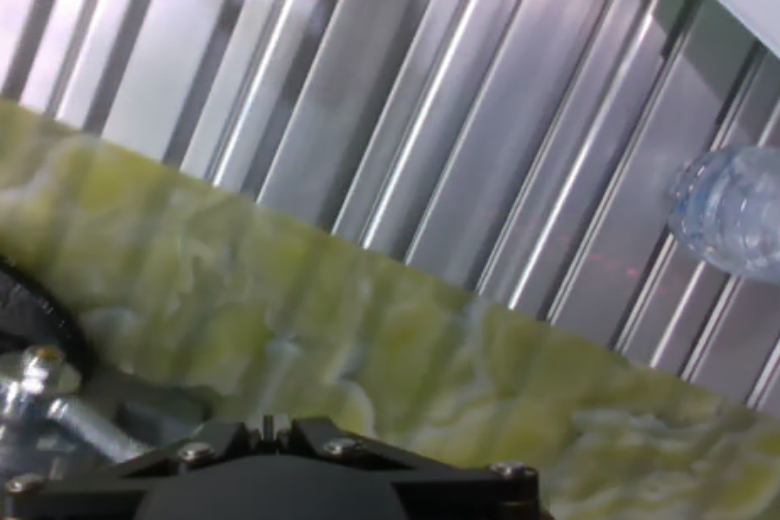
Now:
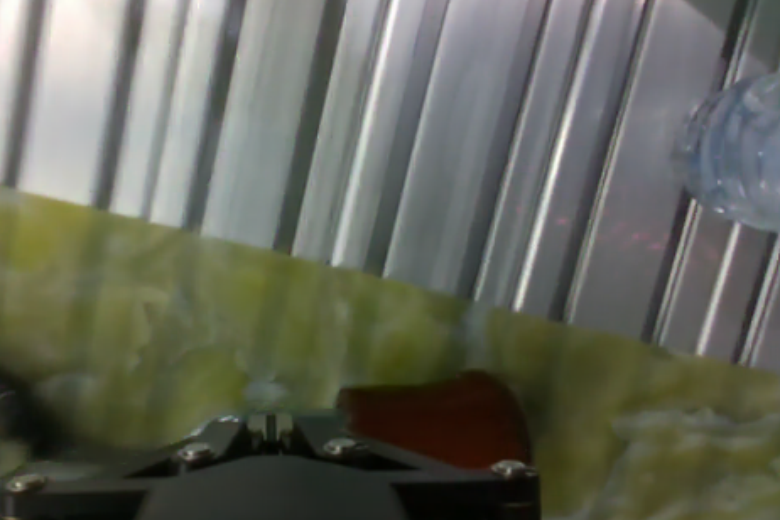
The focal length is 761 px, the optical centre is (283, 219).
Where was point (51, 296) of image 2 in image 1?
[111, 236]
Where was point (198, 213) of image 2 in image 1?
[255, 185]
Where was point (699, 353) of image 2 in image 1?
[652, 366]
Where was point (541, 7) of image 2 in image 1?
[577, 56]
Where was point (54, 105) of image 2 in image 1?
[144, 67]
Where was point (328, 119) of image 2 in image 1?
[383, 120]
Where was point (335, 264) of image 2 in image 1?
[366, 246]
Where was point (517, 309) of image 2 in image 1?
[511, 307]
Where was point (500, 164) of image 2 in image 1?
[521, 183]
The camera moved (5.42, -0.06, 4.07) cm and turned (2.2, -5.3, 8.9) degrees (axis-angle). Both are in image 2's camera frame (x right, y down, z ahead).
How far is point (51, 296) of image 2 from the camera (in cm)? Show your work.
Same point in image 1: (111, 236)
Lens distortion: small
Without the rotation = (111, 236) rotated by (-2.2, 5.3, -8.9) degrees = (190, 285)
Disparity in x = 190 - 51 = 139 px
Pixels from centre = 190 - 283 = -93 px
Depth = (focal length × move right - pixels from centre × move ahead) / disparity = (761 × 5.42 - (-93) × 4.07) / 139 = (4124.62 - (-378.51)) / 139 = 4503.13 / 139 = 32.4 cm
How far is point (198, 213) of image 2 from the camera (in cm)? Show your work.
Same point in image 1: (255, 185)
Lens distortion: small
Without the rotation = (255, 185) rotated by (-2.2, 5.3, -8.9) degrees = (323, 213)
Disparity in x = 323 - 198 = 125 px
Pixels from centre = 323 - 283 = 40 px
Depth = (focal length × move right - pixels from centre × move ahead) / disparity = (761 × 5.42 - 40 × 4.07) / 125 = (4124.62 - 162.8) / 125 = 3961.82 / 125 = 31.7 cm
